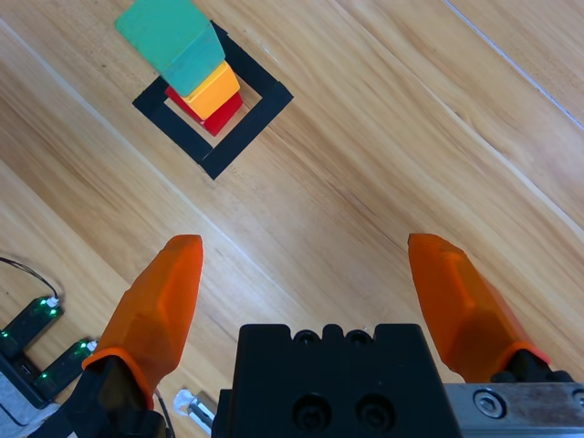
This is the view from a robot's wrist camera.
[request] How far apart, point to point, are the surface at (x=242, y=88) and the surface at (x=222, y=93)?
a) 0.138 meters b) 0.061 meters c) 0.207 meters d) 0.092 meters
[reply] b
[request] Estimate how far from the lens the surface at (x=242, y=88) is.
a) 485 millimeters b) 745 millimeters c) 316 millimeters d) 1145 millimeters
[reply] c
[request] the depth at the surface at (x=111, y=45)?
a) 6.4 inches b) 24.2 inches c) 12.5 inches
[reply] c
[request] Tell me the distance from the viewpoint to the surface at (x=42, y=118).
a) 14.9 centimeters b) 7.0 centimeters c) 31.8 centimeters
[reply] c
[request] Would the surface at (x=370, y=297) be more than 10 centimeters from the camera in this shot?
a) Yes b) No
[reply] a
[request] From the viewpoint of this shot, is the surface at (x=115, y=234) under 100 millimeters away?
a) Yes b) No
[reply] b
